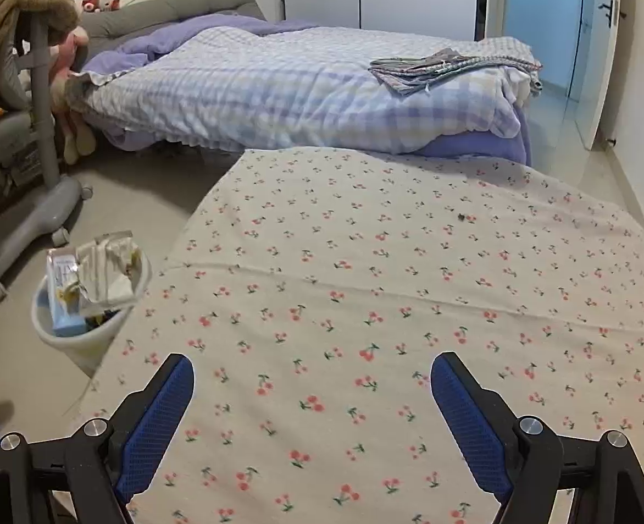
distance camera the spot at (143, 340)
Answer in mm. 294 mm.
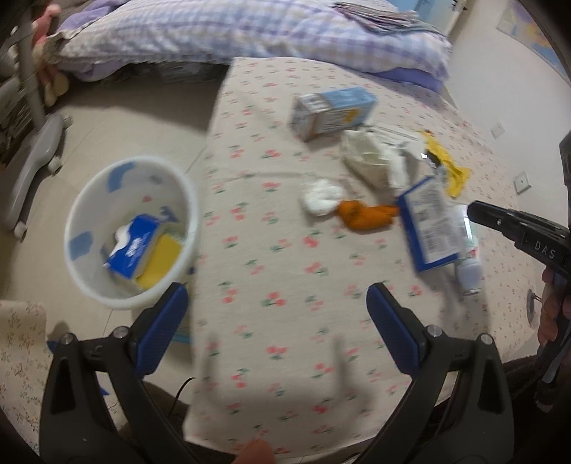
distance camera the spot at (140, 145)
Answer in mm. 601 mm.
